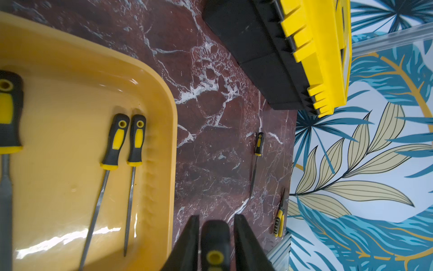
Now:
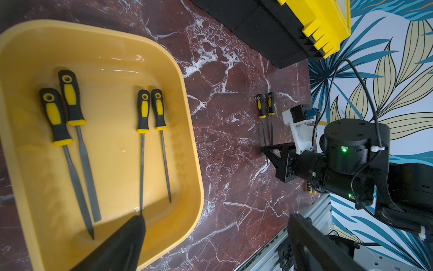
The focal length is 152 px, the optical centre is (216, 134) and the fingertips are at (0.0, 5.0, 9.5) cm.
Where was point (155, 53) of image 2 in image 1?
[147, 78]
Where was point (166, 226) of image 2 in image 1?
out of view
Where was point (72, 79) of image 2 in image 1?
[13, 86]
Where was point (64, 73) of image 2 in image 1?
[3, 77]
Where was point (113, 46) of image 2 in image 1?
[91, 58]
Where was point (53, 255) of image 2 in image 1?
out of view
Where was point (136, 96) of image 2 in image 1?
[111, 121]
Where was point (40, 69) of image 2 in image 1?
out of view
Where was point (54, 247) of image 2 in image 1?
out of view
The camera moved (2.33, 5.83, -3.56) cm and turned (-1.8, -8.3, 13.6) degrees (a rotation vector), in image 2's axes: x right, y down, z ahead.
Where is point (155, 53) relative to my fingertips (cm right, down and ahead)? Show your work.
In image 1: (147, 78)
Lens distortion: small
Corrected for the turn = (147, 78) rotated by (1.8, 8.3, -13.6) degrees = (160, 90)
Shift in y = 90 - 53 = 37 px
Pixels from centre = 90 - 134 = -44 px
Depth = (focal length * move down - pixels from centre * move ahead) / shift = (152 * 5.83 - (-44) * (-3.56)) / 37 = (886.16 - 156.64) / 37 = 729.52 / 37 = 19.7 cm
Right of the camera ≈ -7.8 cm
Down from the camera ≈ -9.9 cm
From the fingertips = (right, down, depth) - fingertips = (-7.8, -9.9, 19.7) - (0.0, 5.0, 9.5) = (-7.8, -14.9, 10.2) cm
Between the fingers? no
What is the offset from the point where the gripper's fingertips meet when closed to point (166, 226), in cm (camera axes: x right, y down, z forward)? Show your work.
In image 1: out of view, so can't triangulate
Depth ≈ 21.8 cm
Right of the camera ≈ -7.2 cm
Down from the camera ≈ 12.3 cm
From the fingertips = (right, down, depth) - fingertips = (-7.2, 12.3, 21.8) - (0.0, 5.0, 9.5) = (-7.2, 7.3, 12.3) cm
Between the fingers? no
